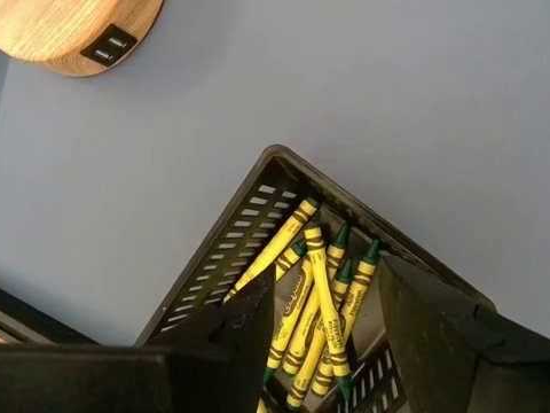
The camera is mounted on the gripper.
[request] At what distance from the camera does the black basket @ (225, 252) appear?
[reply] The camera sees the black basket @ (225, 252) at a depth of 18.6 centimetres.
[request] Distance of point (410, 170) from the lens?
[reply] The depth of point (410, 170) is 19.4 centimetres.
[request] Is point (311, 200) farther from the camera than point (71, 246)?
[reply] No.
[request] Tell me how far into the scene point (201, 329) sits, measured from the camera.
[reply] Point (201, 329) has a depth from the camera of 6.4 centimetres.
